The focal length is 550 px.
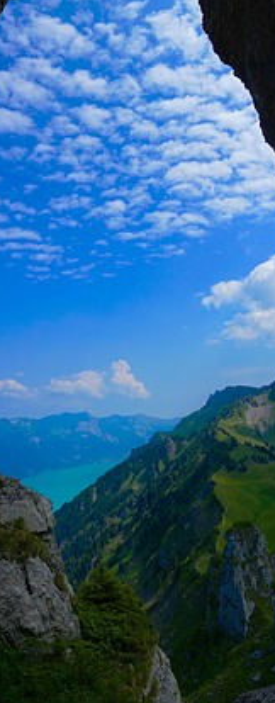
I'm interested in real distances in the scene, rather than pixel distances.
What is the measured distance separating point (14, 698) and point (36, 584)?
28.7 ft

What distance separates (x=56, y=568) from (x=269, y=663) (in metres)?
47.8

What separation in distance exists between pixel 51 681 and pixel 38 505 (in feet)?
43.4

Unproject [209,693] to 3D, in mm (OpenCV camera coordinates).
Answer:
(10122, 48009, 74915)

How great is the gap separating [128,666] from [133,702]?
125 inches

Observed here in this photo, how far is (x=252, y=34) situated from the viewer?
15.8 m

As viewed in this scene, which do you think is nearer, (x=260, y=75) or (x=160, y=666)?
(x=260, y=75)

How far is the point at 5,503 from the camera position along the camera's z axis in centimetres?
3118

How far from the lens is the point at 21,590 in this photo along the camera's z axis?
26255 mm

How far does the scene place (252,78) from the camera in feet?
55.9

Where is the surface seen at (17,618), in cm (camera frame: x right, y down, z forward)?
(-546, 1224, 2479)

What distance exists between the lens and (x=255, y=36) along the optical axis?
1560cm

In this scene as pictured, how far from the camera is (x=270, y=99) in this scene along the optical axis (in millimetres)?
16342

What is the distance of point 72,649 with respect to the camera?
2521 centimetres

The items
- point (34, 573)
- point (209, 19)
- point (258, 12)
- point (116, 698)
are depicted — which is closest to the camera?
point (258, 12)

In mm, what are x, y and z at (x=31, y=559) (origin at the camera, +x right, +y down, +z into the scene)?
(-5534, 10899, 28430)

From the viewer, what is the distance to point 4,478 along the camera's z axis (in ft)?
110

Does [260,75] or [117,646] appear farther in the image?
[117,646]

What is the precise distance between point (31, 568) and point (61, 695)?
27.2 feet

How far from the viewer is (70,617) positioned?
27922mm

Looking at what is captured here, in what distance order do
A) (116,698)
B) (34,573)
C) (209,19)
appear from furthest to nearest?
(34,573) > (116,698) > (209,19)

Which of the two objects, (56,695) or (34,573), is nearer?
(56,695)

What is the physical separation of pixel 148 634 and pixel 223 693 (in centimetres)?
5288
